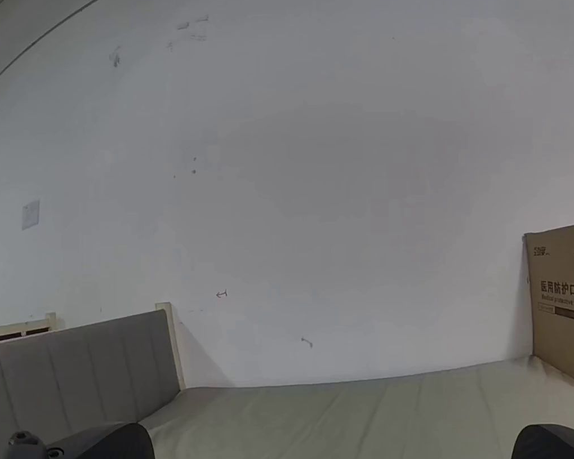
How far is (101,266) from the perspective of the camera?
1.490 m

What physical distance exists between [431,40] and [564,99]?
694mm

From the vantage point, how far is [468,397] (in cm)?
75.0

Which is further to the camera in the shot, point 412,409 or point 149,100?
point 149,100

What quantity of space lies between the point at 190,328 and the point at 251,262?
1.346 feet

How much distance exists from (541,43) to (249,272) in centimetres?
181.0

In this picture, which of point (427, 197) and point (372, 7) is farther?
point (372, 7)

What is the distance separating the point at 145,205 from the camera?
4.789 ft

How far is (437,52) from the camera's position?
1.215 m

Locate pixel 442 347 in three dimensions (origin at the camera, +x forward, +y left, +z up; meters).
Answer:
(1.074, -0.596, -0.452)

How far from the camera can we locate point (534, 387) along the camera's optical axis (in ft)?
2.224

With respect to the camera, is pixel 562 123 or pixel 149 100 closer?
pixel 562 123

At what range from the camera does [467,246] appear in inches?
43.32

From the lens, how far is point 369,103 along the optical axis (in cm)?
126.1

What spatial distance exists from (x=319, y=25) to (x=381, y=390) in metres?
1.613

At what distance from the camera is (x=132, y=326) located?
41.89 inches

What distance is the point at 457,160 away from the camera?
3.761ft

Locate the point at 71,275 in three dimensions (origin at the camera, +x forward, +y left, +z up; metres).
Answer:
(1.542, 1.214, -0.213)

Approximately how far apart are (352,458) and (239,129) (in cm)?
129.6

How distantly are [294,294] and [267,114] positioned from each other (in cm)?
77.8

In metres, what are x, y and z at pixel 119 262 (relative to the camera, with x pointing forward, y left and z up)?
(1.463, 0.838, -0.138)

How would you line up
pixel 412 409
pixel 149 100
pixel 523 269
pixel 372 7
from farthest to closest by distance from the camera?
pixel 149 100 → pixel 372 7 → pixel 523 269 → pixel 412 409

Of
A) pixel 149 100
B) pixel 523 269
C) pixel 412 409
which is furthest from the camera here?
pixel 149 100
